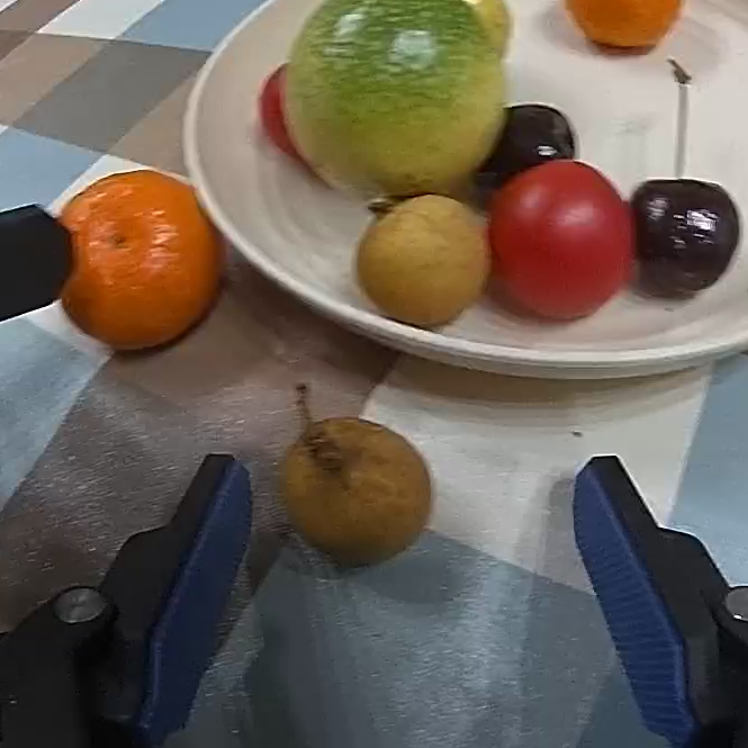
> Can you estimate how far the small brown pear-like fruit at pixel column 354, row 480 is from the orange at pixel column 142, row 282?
Just about 6.6 centimeters.
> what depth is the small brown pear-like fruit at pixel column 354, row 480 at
10.9 centimeters.
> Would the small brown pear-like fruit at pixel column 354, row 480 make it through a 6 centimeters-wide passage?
yep
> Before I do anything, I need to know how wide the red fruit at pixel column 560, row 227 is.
I'd say 2.9 centimeters.
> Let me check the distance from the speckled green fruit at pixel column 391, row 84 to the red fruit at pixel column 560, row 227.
I'd say 4.3 centimeters.
